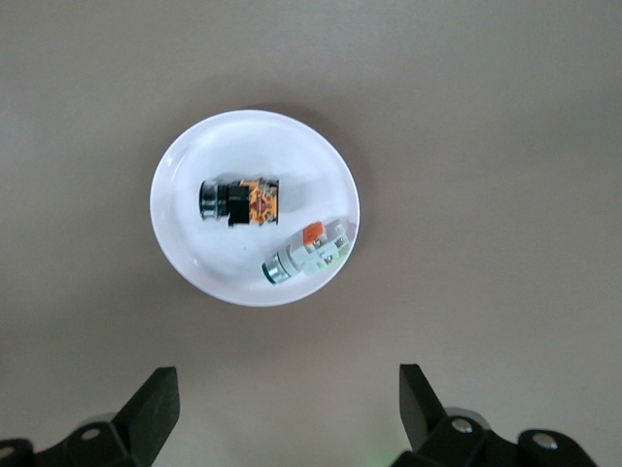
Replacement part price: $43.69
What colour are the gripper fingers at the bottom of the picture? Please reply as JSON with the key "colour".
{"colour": "black"}
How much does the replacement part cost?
The replacement part costs $43.69.
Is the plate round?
Yes, it's round.
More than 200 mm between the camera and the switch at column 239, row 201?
Yep.
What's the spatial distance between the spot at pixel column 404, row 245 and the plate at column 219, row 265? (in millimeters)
Approximately 182 mm.
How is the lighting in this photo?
The lighting is soft and a little dim, with gentle shadows around the plate.
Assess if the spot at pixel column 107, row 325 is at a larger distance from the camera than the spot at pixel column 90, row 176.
Yep.
